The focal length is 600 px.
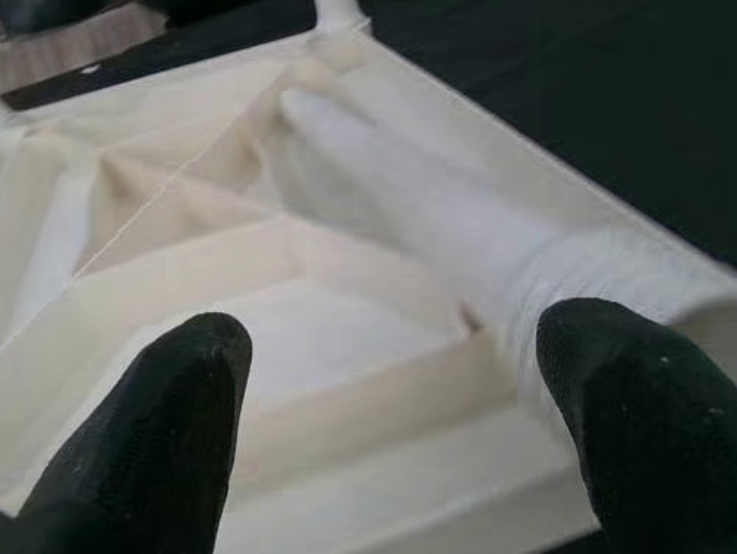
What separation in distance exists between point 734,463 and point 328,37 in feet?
1.471

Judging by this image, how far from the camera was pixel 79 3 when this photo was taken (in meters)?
0.980

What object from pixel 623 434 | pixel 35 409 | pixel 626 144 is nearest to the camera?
pixel 623 434

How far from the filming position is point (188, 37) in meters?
0.718

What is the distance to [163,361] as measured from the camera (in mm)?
80

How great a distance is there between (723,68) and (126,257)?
34.7 centimetres

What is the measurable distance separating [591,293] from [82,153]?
36.3 centimetres

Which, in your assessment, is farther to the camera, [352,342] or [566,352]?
[352,342]

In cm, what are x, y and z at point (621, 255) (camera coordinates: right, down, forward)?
(5.3, -0.4, 12.3)

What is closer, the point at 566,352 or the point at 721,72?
the point at 566,352

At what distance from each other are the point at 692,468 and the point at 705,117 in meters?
0.290

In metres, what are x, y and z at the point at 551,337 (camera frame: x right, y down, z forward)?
(0.030, 0.010, 0.100)

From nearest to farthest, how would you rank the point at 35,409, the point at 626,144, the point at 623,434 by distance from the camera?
the point at 623,434 < the point at 35,409 < the point at 626,144

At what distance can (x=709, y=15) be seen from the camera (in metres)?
0.433

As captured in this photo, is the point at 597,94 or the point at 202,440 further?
the point at 597,94

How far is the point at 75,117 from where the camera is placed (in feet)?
1.437

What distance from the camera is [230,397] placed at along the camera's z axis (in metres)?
0.092

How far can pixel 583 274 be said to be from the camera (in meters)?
0.125

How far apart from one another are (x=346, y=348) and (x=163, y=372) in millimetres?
122

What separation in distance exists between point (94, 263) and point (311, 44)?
0.296 m

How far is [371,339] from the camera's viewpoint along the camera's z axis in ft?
0.649

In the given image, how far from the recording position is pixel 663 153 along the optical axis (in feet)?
0.912

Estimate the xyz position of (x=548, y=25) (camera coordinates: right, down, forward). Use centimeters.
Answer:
(15.3, -21.2, 49.5)
